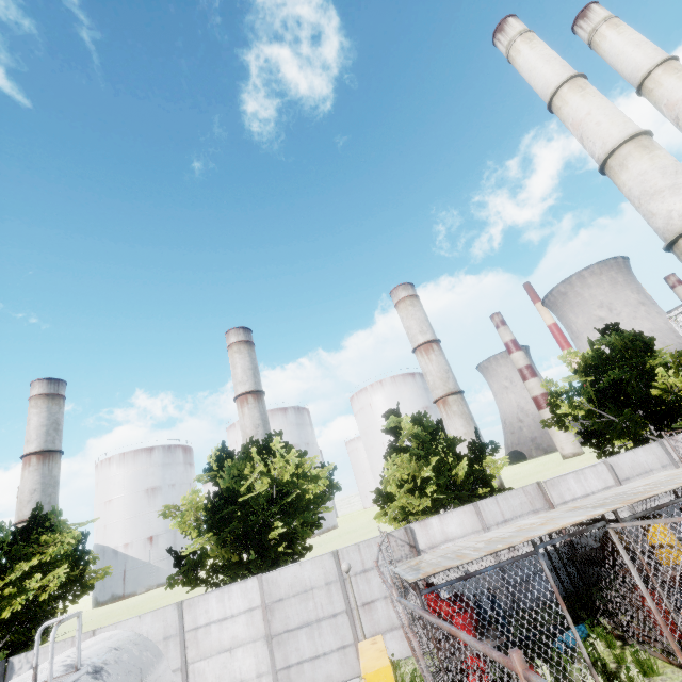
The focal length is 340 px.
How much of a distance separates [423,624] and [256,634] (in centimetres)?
623

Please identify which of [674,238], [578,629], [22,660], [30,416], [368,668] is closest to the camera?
[368,668]

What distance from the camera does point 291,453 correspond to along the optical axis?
57.4 ft

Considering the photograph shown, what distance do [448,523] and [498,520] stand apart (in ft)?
6.51

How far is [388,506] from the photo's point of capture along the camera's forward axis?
625 inches

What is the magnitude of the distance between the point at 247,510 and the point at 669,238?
25.6 meters

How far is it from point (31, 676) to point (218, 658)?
25.3 ft

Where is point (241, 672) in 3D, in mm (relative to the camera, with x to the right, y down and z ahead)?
(-3353, 11172, 11477)

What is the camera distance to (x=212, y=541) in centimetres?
1548

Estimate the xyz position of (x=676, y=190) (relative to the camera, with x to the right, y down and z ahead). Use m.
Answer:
(17.03, -7.66, 17.33)

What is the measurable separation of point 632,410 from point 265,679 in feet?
64.4

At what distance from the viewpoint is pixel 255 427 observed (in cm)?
6019

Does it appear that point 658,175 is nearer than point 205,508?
No

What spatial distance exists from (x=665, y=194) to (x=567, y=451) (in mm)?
75230

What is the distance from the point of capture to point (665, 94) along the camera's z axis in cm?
2230

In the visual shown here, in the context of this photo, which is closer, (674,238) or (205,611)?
(205,611)

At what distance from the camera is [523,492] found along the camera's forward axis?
13820 millimetres

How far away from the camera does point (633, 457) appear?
47.2 feet

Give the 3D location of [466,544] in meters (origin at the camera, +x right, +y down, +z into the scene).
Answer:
(3.90, 6.33, 10.63)

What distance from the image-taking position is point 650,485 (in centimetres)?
1005

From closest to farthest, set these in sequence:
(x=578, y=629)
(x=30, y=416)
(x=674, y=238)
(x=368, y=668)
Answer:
(x=368, y=668), (x=578, y=629), (x=674, y=238), (x=30, y=416)

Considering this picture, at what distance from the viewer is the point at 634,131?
750 inches

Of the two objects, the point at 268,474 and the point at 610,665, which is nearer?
the point at 610,665
